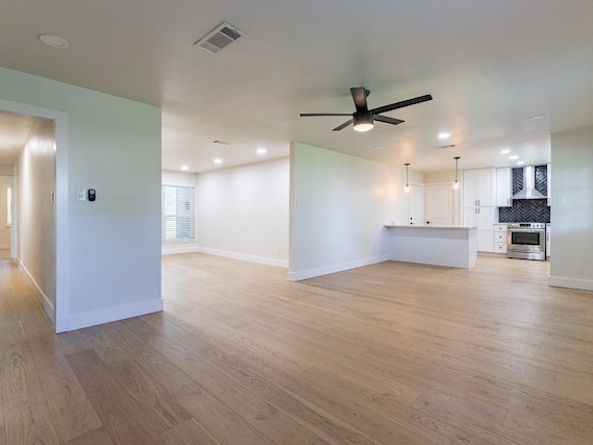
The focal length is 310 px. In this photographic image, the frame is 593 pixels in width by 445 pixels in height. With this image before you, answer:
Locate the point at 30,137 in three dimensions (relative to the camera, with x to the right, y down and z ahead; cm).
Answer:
(-425, -136, 493)

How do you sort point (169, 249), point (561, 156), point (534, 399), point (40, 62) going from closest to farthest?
1. point (534, 399)
2. point (40, 62)
3. point (561, 156)
4. point (169, 249)

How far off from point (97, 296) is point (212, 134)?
2917 mm

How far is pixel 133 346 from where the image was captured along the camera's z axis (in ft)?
9.06

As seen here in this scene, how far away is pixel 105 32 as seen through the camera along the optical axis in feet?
7.31

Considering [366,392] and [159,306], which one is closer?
[366,392]

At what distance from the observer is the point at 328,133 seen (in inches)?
198

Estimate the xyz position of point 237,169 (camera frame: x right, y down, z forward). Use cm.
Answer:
(-157, -140, 826)

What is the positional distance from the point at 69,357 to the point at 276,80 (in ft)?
9.98

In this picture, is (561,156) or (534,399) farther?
(561,156)

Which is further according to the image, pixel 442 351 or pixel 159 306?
pixel 159 306

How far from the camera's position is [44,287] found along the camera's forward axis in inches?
156

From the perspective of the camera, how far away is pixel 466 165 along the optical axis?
27.4ft

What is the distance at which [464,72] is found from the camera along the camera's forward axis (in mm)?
2903

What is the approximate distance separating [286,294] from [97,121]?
126 inches

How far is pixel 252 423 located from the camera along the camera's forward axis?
5.78 ft

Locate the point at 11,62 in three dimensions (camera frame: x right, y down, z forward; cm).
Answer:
(-244, -137, 264)

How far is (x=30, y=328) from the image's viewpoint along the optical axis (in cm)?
316

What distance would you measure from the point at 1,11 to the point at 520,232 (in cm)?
1001

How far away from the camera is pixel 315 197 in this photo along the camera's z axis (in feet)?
19.6

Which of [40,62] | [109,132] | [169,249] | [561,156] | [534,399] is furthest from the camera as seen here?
[169,249]

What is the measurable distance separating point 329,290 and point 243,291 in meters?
1.33

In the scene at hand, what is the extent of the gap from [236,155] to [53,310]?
14.6 ft
